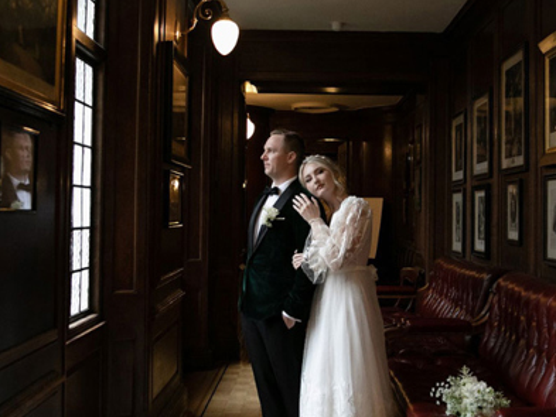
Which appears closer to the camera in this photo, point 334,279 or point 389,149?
point 334,279

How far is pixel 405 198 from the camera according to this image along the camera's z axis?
962 centimetres

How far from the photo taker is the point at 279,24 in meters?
6.30

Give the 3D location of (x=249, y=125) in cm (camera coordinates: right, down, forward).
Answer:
(-43, -126, 922)

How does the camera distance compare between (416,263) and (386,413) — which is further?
(416,263)

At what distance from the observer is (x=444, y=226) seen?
21.4 ft

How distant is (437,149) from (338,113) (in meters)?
4.38

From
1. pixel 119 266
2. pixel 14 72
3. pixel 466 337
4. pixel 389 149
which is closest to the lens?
pixel 14 72

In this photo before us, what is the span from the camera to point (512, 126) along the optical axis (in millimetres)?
4510

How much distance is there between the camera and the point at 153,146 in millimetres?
3646

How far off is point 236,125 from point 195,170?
1106 millimetres

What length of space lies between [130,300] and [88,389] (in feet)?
1.78

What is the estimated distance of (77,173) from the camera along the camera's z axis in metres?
3.17

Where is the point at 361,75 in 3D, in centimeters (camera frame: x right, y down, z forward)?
(90, -143, 656)

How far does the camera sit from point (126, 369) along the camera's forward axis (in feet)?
11.4

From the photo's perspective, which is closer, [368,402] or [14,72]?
[14,72]

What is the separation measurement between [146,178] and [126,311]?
77 centimetres

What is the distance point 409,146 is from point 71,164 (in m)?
7.41

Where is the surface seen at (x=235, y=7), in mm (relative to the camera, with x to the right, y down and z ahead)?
(-400, -1906, 5811)

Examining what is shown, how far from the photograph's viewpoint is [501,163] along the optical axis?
477 cm

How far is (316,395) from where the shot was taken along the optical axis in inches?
114

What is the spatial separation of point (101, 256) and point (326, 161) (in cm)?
136

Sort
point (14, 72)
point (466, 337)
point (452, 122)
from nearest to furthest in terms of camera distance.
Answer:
1. point (14, 72)
2. point (466, 337)
3. point (452, 122)
